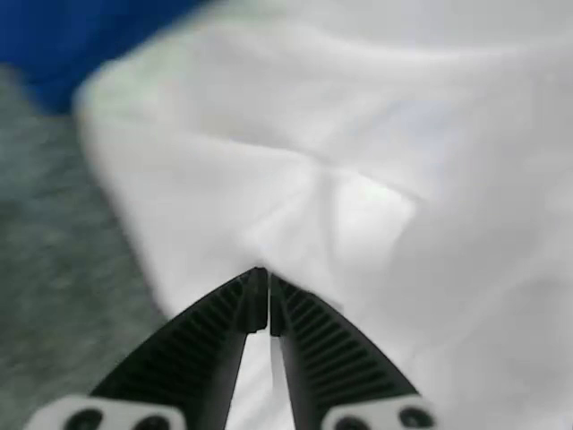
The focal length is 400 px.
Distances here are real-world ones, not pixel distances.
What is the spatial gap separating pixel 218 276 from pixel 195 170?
4.0 cm

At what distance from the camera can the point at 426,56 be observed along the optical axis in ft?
0.381

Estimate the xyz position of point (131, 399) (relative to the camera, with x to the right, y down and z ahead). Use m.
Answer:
(-0.031, 0.035, 0.077)

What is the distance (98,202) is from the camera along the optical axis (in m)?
0.141

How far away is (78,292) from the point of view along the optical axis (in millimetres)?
161

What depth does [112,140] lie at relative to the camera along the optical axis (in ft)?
0.412

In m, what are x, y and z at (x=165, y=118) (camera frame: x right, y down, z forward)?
(-0.040, -0.030, 0.125)

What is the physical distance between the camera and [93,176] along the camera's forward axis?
136mm

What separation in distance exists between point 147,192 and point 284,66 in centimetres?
6.0

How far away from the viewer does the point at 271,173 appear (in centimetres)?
13.4

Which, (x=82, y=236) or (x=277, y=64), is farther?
(x=82, y=236)

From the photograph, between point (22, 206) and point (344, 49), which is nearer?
point (344, 49)

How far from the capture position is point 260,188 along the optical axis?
0.446 feet

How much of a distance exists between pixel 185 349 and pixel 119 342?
97 millimetres

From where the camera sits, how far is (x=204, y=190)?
135 mm

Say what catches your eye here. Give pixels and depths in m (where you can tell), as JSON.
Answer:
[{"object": "white shirt", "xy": [358, 135], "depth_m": 0.128}, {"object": "blue shirt", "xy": [89, 35]}]

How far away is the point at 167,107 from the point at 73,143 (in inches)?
1.36

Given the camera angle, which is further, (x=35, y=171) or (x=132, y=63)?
(x=35, y=171)
